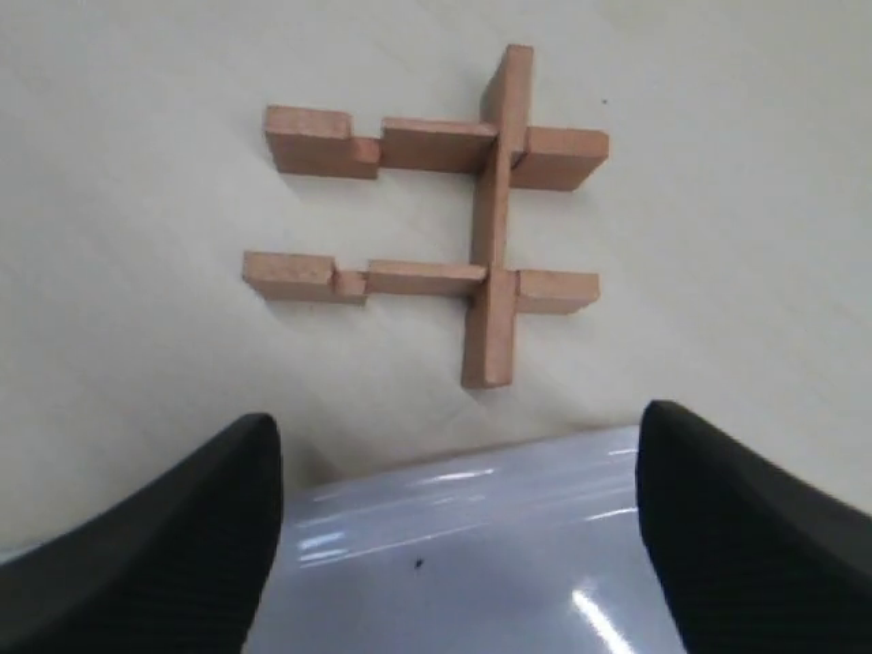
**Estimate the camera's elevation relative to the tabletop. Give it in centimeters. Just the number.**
16.0

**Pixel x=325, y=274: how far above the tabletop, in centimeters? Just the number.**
2.7

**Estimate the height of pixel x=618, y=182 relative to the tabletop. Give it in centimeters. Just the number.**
0.0

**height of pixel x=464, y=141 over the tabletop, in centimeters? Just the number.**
2.0

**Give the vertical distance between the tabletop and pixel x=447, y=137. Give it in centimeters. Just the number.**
2.1

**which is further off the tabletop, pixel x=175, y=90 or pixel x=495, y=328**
pixel x=495, y=328

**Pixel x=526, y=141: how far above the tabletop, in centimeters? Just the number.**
2.4

